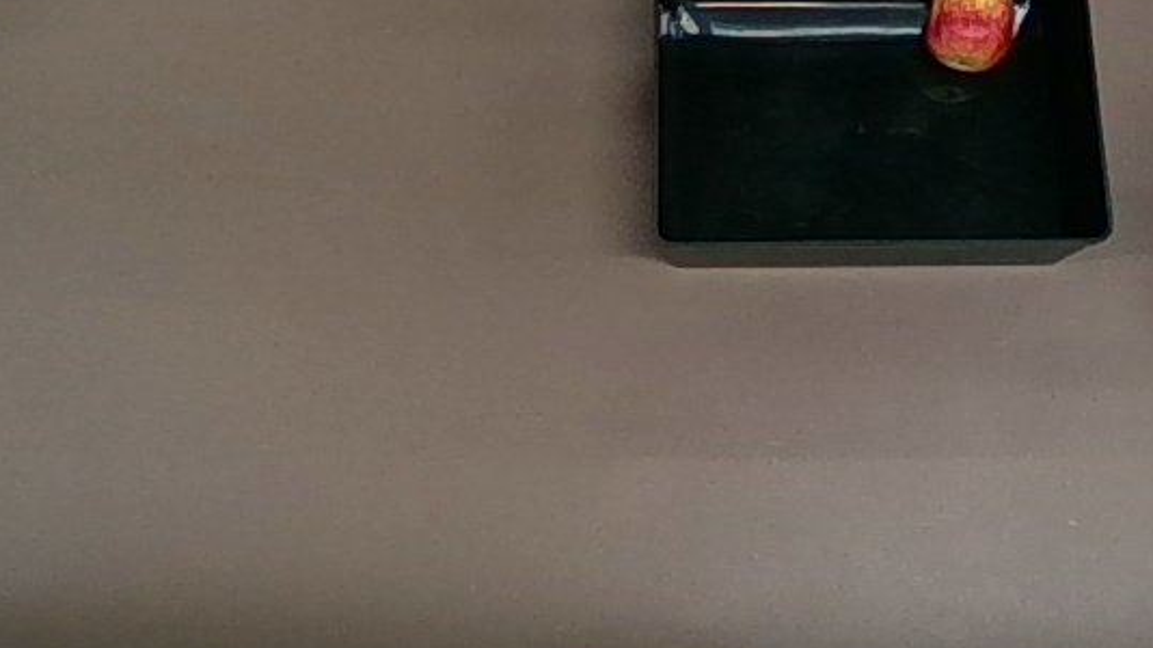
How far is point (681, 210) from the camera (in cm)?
109.1
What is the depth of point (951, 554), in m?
1.013
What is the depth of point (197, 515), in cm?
101.9
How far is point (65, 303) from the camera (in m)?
1.069
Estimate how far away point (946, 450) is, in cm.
103.6
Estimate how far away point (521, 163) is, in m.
1.106
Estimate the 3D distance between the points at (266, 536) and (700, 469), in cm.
31.7
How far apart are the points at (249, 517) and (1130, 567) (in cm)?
63.6
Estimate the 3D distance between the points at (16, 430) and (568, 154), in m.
0.456
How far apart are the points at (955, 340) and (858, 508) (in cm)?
14.6
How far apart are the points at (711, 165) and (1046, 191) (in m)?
0.262
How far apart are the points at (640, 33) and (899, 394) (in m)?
0.350
